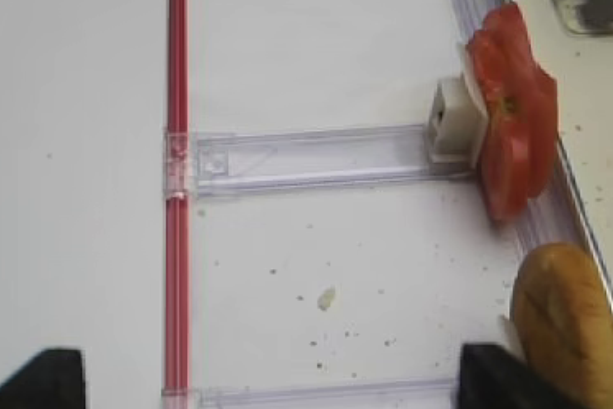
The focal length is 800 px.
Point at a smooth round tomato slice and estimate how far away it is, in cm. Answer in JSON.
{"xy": [506, 148], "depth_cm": 34.9}
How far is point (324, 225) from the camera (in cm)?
38.8
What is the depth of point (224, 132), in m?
0.421
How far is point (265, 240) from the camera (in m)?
0.385
